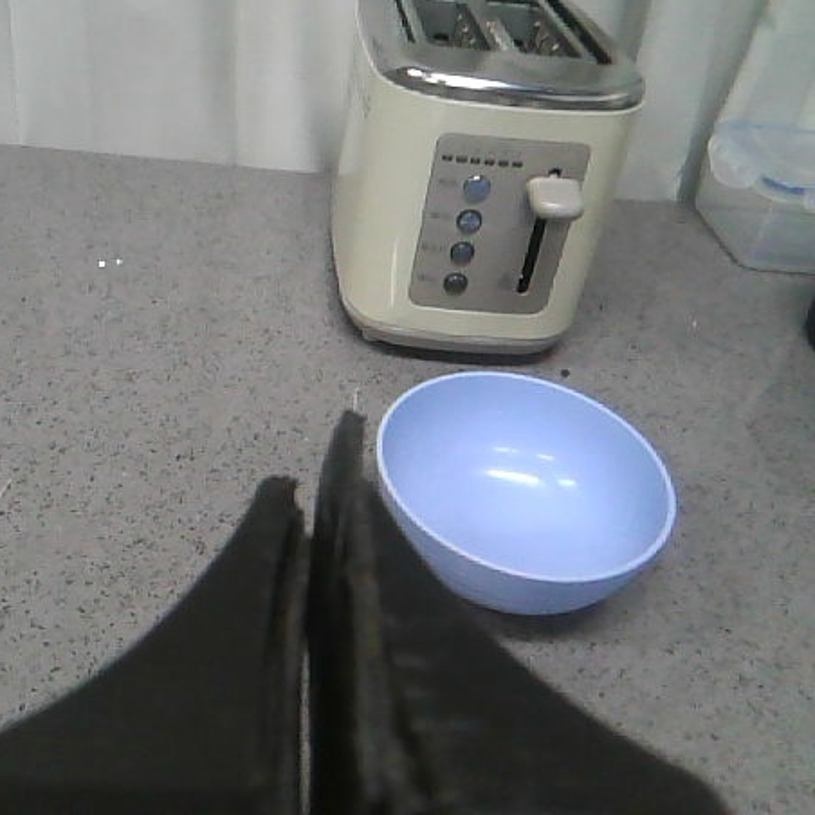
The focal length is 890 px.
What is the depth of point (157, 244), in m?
0.63
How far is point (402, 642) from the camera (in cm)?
7.5
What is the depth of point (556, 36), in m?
0.53
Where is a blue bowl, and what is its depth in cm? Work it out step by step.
Pixel: (527, 491)
Endpoints: (419, 384), (621, 587)
Size in the image = sqrt((621 - 419)^2 + (587 - 384)^2) = 286 px
Actual size ≈ 13.2 cm
Depth = focal length * actual size / size in the image = 890 * 13.2 / 286 = 41.1 cm
